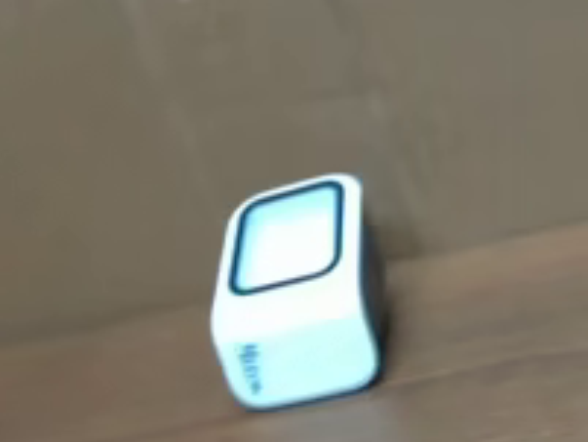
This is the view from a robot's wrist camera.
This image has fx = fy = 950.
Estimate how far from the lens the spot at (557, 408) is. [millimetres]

About 452 millimetres

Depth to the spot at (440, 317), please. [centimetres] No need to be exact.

About 58 centimetres

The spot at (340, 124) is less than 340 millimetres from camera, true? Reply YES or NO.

NO

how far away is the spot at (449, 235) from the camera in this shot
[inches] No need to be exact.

About 26 inches

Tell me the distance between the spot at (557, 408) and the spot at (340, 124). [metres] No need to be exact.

About 0.27 metres

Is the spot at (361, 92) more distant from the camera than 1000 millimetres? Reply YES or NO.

NO

